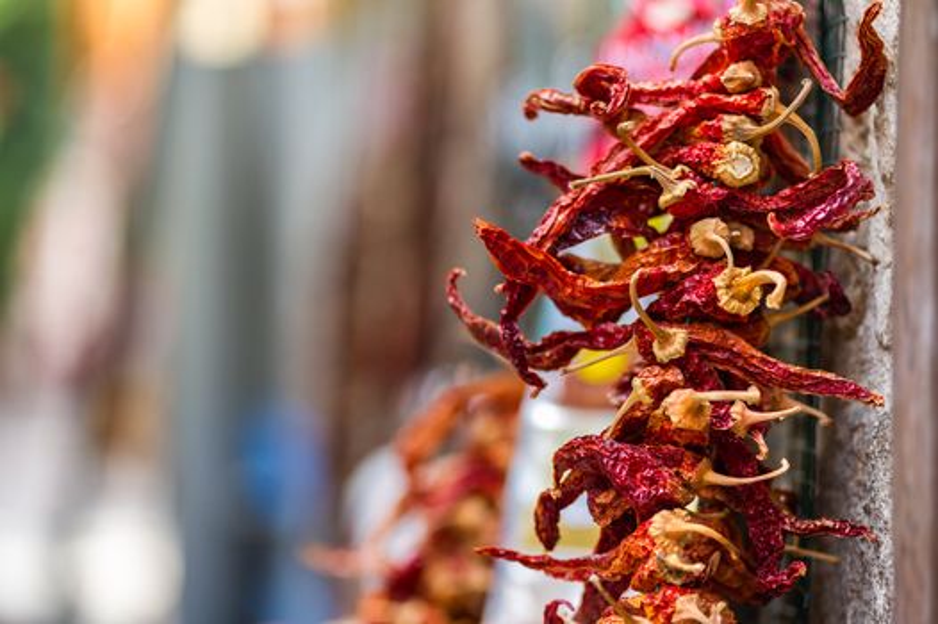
Prompt: what depth is the dried red chili pepper at pixel (x=760, y=364) at
1. 75.9cm 2. 124.8cm
Response: 1

Prompt: Looking at this picture, how long is the dried red chili pepper at pixel (x=760, y=364)?
1. 9.0cm 2. 33.2cm 3. 4.7cm 4. 17.3cm
Response: 1

